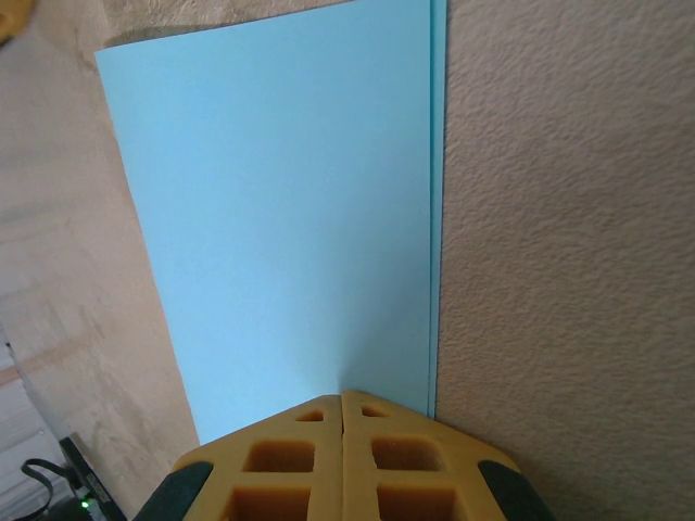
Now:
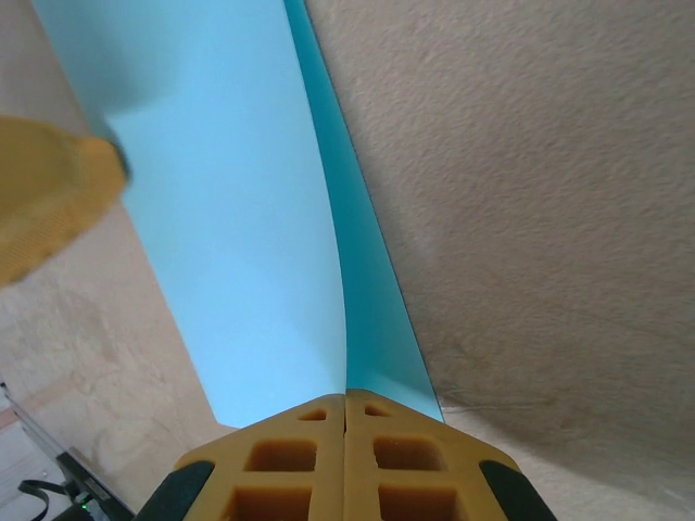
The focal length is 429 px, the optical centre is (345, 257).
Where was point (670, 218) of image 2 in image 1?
out of view
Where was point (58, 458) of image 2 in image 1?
[60, 441]
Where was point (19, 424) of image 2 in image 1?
[20, 382]
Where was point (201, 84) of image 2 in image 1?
hidden
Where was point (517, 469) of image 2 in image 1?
on the gripper
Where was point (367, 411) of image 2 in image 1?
on the gripper
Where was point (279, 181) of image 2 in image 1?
out of view
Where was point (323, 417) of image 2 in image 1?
on the gripper
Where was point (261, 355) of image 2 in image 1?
out of view
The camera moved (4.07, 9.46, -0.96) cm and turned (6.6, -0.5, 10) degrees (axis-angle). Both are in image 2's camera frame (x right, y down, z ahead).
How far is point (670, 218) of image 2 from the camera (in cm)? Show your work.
In image 1: out of view, so can't triangulate
Depth by eye ≈ 5.8 cm
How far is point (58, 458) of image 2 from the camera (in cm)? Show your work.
In image 1: (60, 441)
Lens distortion: small
Without the rotation = (60, 441) rotated by (-6.6, 0.5, -10) degrees = (90, 552)
Parallax in y = 552 − 458 = 94 px
Pixels from centre = 552 − 257 = 295 px
Depth = (focal length × move down − pixels from centre × move ahead) / parallax = (429 × 9.46 − 295 × (-0.96)) / 94 = (4058.34 − (-283.2)) / 94 = 4341.54 / 94 = 46.2 cm
